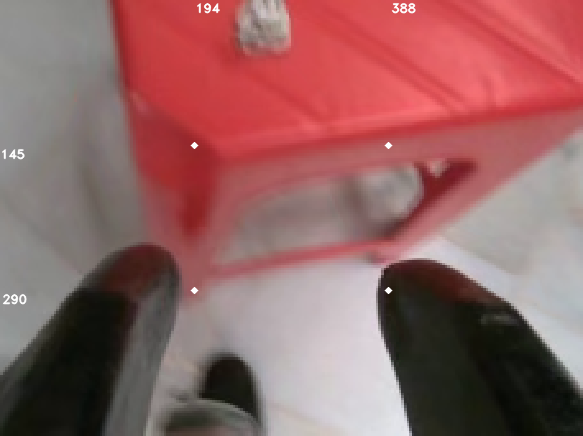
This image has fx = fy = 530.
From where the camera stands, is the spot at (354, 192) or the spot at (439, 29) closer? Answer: The spot at (354, 192) and the spot at (439, 29) differ in depth, and the closer of them is the spot at (439, 29).
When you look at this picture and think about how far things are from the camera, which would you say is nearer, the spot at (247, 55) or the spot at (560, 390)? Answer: Between the spot at (560, 390) and the spot at (247, 55), the nearer to the camera turns out to be the spot at (560, 390).
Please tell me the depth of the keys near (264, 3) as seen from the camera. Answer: Seen from the camera, the keys near (264, 3) lies at a depth of 9.9 inches.
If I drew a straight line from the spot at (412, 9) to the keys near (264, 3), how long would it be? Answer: As the crow flies, the spot at (412, 9) to the keys near (264, 3) is 2.9 inches.
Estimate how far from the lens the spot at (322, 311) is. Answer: From where the picture was taken, the spot at (322, 311) is about 26.0 inches away.
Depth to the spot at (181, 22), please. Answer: The distance between the lens and the spot at (181, 22) is 9.6 inches.
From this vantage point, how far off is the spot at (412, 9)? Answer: The depth of the spot at (412, 9) is 10.5 inches.
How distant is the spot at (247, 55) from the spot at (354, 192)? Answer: The distance of the spot at (354, 192) from the spot at (247, 55) is about 18.4 inches.
